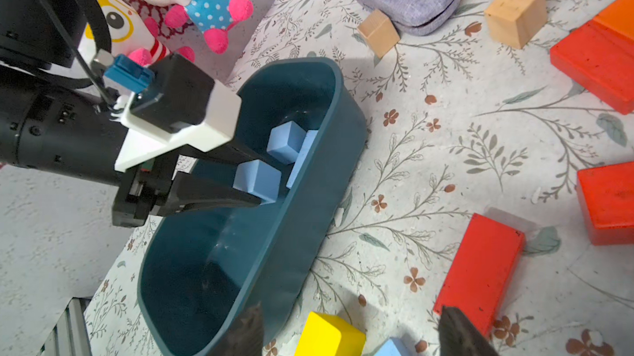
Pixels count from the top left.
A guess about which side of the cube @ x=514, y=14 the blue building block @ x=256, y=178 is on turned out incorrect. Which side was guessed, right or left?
right
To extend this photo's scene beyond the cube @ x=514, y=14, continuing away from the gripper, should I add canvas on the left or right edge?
right
